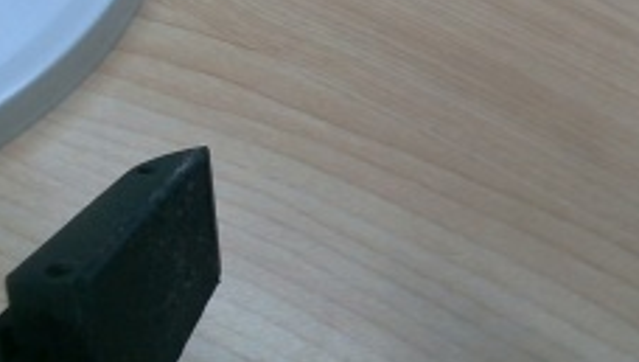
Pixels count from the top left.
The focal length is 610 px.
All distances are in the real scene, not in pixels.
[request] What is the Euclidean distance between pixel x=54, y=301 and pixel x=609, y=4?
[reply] about 195 millimetres
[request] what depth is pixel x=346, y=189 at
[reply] about 162 millimetres
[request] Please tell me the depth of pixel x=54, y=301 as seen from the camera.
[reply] about 67 millimetres
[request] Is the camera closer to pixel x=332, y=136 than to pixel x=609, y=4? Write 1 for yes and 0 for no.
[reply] 1
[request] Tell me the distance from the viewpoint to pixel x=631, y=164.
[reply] about 165 millimetres
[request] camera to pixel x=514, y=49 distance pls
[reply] about 186 millimetres
